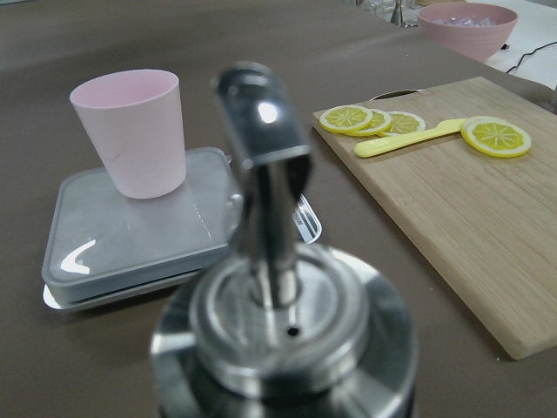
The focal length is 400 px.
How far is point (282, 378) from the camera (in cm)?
10.8
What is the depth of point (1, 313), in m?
0.293
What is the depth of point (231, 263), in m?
0.137
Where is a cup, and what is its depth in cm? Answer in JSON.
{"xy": [128, 111], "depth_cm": 26.5}
